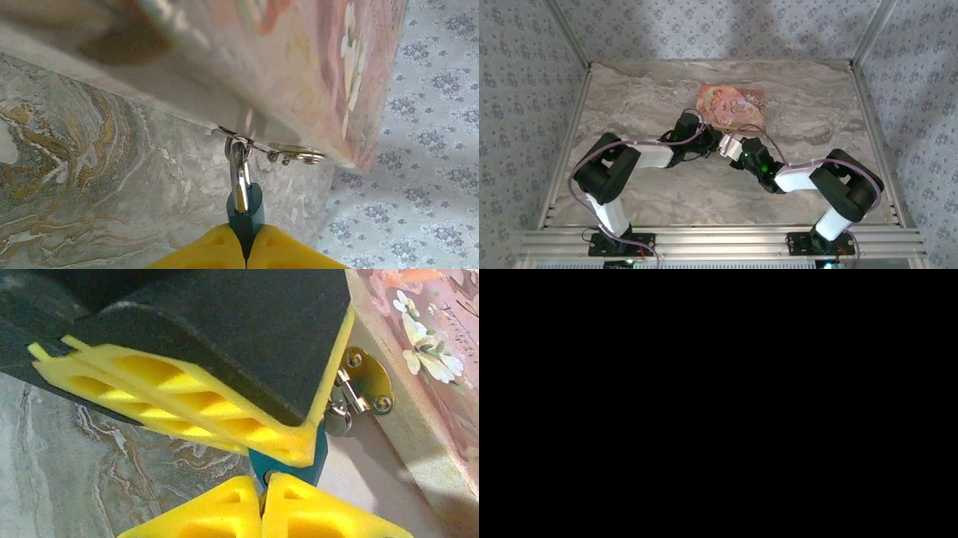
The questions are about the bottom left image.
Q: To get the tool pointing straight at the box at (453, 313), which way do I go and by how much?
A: Right 74 millimeters, up 23 millimeters
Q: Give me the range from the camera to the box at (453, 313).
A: 146 millimeters
